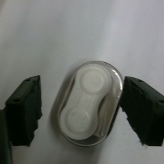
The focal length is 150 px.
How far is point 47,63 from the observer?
0.416 feet

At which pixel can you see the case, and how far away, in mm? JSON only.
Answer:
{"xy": [90, 102], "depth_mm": 107}

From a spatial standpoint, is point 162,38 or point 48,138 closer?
point 48,138

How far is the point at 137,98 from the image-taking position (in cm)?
8.4

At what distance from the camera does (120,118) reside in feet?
0.409

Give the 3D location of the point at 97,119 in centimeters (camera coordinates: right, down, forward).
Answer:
(1.1, 2.6, 10.7)

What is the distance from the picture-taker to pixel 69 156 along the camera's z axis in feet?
0.380

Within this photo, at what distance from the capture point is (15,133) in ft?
0.223

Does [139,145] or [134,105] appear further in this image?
[139,145]

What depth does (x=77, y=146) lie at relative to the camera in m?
0.118

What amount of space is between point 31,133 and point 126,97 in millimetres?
64

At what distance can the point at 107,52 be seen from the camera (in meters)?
0.133

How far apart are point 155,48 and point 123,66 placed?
0.034 meters

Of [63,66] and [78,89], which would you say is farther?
[63,66]

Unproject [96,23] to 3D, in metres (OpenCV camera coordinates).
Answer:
(0.013, -0.053, 0.137)

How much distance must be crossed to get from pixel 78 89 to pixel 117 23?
0.075m

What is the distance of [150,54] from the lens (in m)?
0.137

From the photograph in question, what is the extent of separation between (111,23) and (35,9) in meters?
0.072
